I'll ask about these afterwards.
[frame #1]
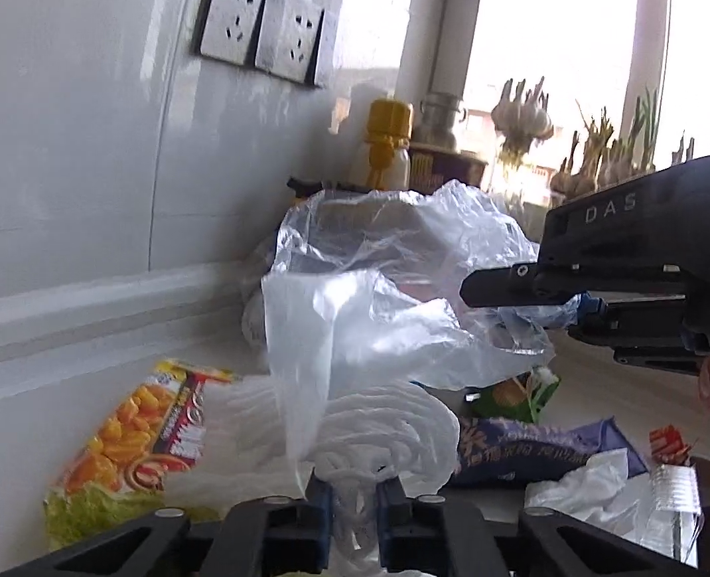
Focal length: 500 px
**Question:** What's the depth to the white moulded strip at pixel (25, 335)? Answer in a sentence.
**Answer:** The depth of the white moulded strip at pixel (25, 335) is 239 millimetres.

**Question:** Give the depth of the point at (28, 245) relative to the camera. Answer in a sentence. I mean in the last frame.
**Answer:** The image puts the point at (28, 245) at a depth of 252 millimetres.

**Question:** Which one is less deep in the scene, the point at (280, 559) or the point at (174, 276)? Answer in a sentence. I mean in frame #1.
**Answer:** Depth-wise, of the point at (280, 559) and the point at (174, 276), the nearer is the point at (280, 559).

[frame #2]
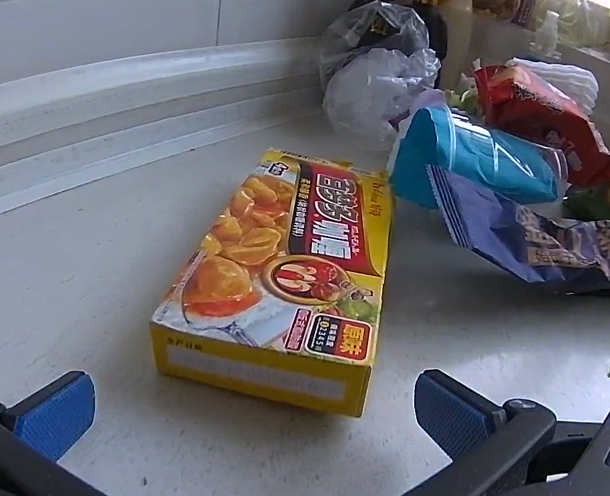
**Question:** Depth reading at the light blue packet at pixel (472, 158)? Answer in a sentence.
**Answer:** The light blue packet at pixel (472, 158) lies at roughly 222 millimetres from the camera.

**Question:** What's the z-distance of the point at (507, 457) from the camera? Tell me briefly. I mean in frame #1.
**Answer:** The point at (507, 457) sits 221 millimetres from the camera.

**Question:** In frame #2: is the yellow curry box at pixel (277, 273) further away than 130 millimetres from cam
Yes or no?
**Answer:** yes

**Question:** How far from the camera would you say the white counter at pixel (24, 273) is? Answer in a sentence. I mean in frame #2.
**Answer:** From where the picture was taken, the white counter at pixel (24, 273) is about 170 millimetres away.

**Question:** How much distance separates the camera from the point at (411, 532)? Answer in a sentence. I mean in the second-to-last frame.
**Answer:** Measured from the camera, the point at (411, 532) is 89 millimetres away.

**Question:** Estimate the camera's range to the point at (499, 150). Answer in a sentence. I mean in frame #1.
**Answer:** The distance from the camera to the point at (499, 150) is 506 millimetres.

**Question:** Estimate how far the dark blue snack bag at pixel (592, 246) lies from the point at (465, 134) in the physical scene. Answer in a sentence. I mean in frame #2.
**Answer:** Measured in 3D, the distance from the point at (465, 134) to the dark blue snack bag at pixel (592, 246) is 84 millimetres.

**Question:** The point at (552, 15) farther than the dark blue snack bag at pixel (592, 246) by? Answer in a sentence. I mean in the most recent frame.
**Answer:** Taking the dark blue snack bag at pixel (592, 246) as the reference, the point at (552, 15) is farther away by 158 millimetres.

